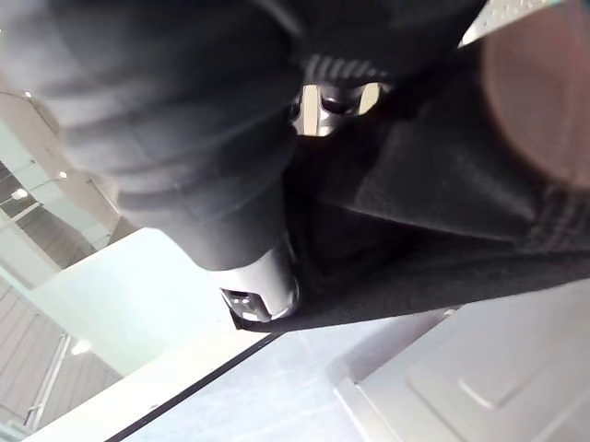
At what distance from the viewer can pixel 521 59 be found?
0.055m

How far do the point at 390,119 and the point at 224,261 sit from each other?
5.4cm

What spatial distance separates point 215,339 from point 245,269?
1.147ft

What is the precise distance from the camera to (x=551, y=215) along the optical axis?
2.47 inches

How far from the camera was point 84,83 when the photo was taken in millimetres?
36

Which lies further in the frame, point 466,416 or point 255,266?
point 466,416

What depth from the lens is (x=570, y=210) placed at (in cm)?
6.1

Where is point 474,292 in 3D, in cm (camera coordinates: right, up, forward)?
(4.8, -1.6, 7.3)

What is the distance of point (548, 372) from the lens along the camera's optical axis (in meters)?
0.291

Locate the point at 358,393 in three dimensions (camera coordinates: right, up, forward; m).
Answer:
(0.089, -0.208, 0.357)

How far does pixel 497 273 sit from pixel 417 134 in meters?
0.040

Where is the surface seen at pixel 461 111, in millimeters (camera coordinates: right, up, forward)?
(40, 28, 64)

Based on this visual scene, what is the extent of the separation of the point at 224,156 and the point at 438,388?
0.386 meters

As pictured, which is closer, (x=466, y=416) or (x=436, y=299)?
(x=436, y=299)

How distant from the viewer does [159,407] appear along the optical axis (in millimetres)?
341

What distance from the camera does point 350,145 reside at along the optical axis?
0.077 meters

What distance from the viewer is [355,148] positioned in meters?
0.076

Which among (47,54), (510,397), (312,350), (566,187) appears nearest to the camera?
(47,54)

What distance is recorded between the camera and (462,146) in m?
0.065

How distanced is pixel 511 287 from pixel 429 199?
0.032 m

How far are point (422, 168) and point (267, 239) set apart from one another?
0.139 feet

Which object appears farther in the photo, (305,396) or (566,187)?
(305,396)

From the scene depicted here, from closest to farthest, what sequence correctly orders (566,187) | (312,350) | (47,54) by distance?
(47,54)
(566,187)
(312,350)
